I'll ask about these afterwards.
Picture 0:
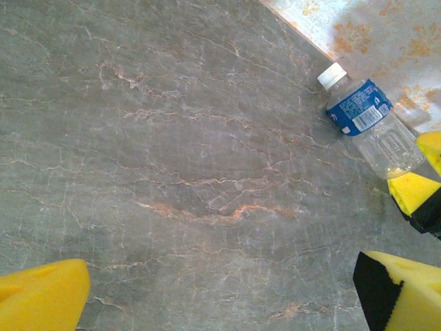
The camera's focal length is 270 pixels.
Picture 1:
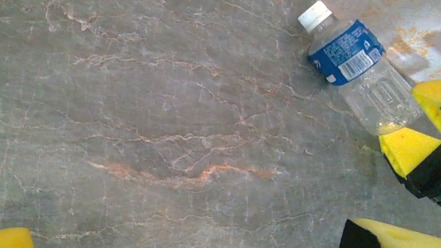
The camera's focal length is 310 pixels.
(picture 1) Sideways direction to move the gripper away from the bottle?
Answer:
left
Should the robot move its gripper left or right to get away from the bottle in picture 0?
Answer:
left
